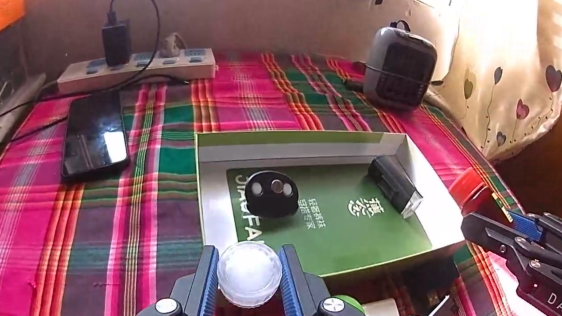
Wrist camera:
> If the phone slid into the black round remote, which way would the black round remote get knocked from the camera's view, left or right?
Right
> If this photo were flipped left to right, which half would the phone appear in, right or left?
Right
